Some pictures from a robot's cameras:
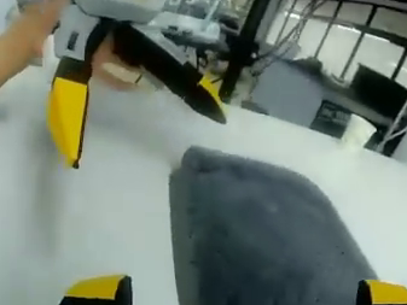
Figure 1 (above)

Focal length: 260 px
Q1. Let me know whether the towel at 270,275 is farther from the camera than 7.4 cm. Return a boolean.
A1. true

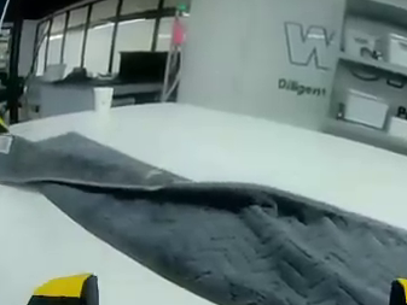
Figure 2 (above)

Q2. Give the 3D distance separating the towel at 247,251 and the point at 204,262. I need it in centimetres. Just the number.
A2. 4.2

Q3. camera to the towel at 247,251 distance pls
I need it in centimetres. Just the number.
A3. 21.4

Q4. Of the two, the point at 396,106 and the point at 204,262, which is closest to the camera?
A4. point at 204,262

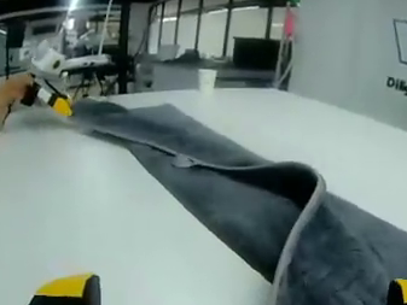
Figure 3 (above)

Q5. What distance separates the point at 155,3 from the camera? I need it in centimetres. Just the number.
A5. 597.9

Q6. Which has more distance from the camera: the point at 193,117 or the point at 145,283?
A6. point at 193,117

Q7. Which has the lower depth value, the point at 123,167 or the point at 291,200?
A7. point at 291,200

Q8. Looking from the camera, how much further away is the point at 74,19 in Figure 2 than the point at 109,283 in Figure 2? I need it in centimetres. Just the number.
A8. 441.9

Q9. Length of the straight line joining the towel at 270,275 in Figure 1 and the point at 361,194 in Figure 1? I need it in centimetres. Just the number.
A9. 30.3

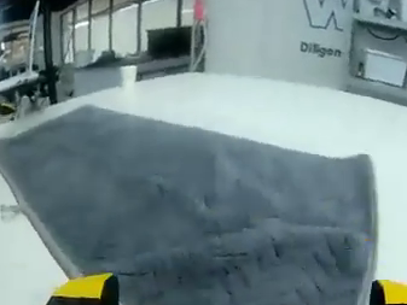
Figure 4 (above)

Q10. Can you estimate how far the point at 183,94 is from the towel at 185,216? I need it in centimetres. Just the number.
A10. 61.3

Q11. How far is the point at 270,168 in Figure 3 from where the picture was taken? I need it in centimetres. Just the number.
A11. 29.2

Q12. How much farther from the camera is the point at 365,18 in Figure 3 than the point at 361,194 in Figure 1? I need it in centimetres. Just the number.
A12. 160.4

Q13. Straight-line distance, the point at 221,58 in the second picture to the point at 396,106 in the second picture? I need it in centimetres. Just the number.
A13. 191.0

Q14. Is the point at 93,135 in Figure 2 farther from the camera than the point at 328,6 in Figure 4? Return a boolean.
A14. false

